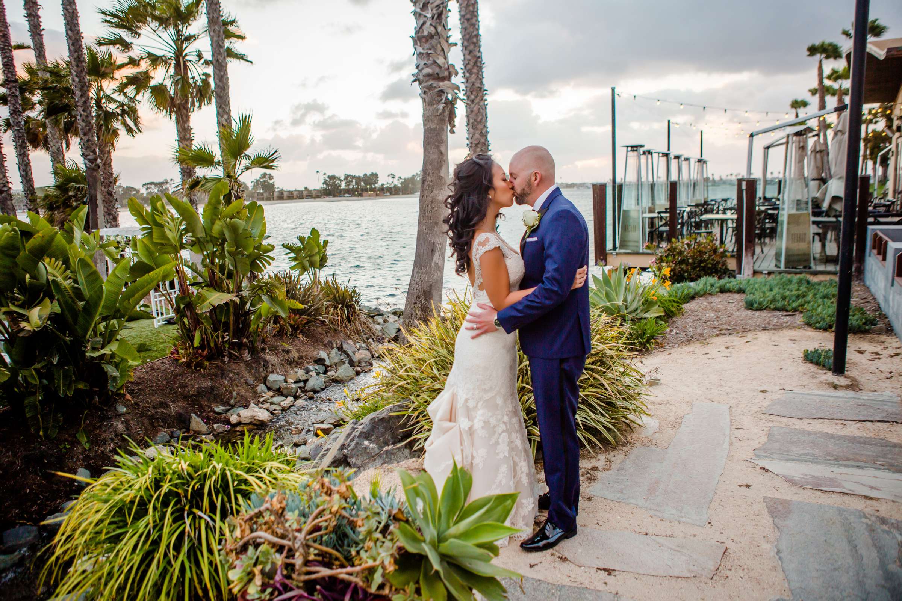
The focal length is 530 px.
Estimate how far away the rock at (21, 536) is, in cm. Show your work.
Opposite edges: (3, 543), (38, 532)
Real span ≈ 29.6 cm
Span in the image = √((38 − 3)² + (543 − 532)²) = 37 px
Depth = focal length × real span ÷ span in the image = 530 × 29.6 ÷ 37 = 424.0 cm
